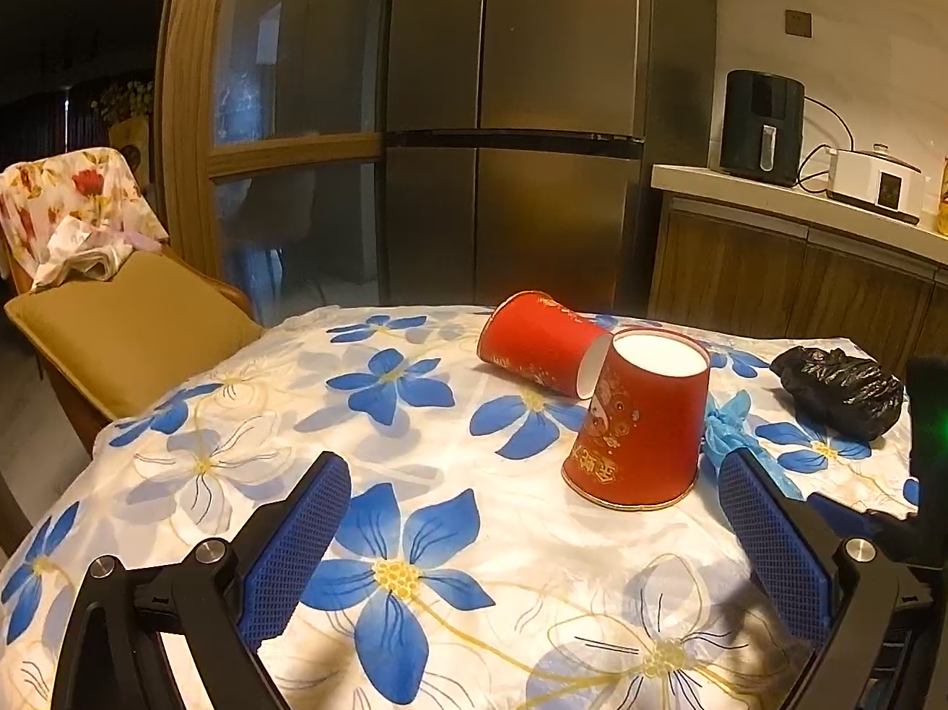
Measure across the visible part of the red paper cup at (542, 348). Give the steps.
Actual size: about 5.9 cm
Edge pixels: (530, 379), (561, 305)
Size in the image = sqrt((561 - 530)^2 + (379 - 305)^2) = 80 px
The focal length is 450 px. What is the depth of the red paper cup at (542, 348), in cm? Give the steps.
Depth = focal length * actual size / size in the image = 450 * 5.9 / 80 = 33.2 cm
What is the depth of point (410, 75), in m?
0.963
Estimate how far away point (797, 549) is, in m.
0.068
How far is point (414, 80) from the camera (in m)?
0.958
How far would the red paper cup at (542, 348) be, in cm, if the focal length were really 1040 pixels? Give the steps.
Depth = focal length * actual size / size in the image = 1040 * 5.9 / 80 = 76.7 cm
